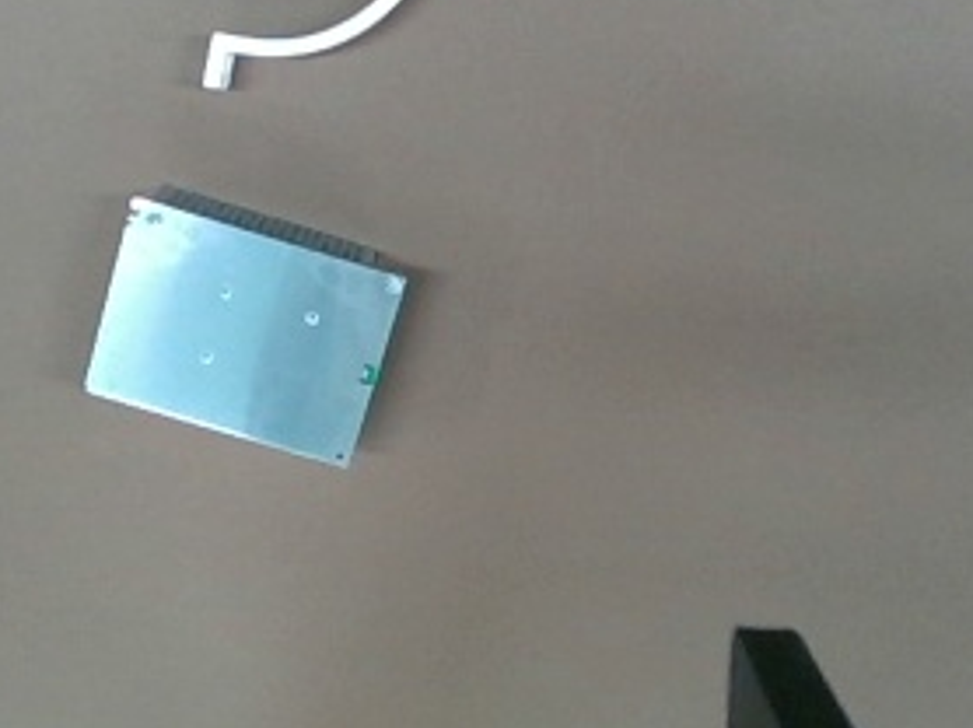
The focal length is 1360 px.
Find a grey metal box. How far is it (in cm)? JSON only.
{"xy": [250, 323], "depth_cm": 62.5}
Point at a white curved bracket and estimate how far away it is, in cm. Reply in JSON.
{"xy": [229, 50], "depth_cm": 61.5}
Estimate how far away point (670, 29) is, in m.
0.630
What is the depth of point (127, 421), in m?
0.678
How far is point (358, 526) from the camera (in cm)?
68.7
